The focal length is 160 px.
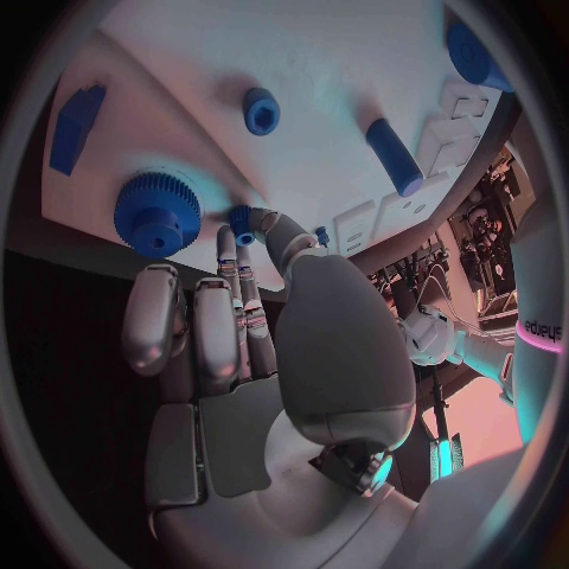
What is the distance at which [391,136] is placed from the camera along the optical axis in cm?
6.1

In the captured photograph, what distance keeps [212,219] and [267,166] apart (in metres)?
0.064

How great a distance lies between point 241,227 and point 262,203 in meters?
0.024

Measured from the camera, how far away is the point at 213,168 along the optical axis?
0.083 meters

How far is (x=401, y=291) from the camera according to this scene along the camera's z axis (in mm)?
1166

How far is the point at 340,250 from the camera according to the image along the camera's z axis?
251 millimetres

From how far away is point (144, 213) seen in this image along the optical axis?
0.234 feet

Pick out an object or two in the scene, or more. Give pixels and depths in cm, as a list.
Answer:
- blue gear [157,213]: 7.5 cm
- small blue peg [242,221]: 12.0 cm

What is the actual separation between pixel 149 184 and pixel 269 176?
0.235 ft

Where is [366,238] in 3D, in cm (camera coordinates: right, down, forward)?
(14.5, -6.2, 24.1)

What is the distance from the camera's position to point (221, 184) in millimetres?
95

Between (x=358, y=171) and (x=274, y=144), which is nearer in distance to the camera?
(x=274, y=144)

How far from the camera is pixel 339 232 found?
193mm

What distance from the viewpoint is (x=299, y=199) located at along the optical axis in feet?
0.399

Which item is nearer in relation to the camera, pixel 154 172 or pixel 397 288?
pixel 154 172

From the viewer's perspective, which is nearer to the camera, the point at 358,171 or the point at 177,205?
the point at 177,205

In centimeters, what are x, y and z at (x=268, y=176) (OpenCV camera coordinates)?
(-0.8, -5.3, 8.9)

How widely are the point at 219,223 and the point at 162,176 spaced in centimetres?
6.1
